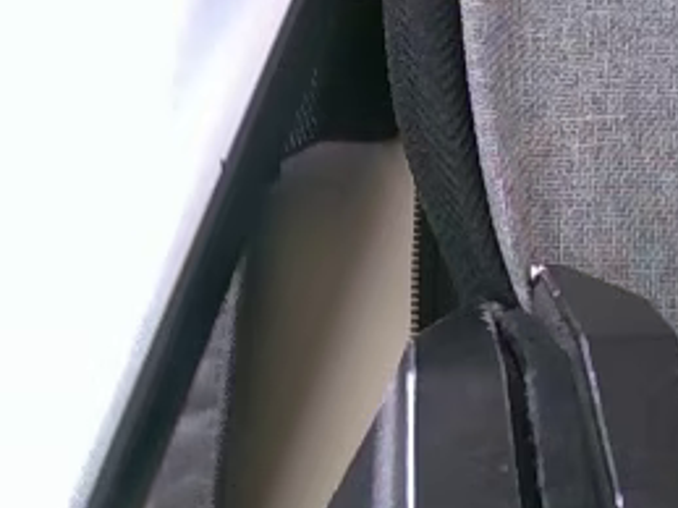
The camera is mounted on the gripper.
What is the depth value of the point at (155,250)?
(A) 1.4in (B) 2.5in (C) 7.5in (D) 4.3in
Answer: D
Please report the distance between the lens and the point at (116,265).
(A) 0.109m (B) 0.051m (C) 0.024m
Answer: A
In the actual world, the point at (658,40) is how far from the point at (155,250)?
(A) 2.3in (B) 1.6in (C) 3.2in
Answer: A
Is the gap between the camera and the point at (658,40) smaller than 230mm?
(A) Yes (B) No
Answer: A
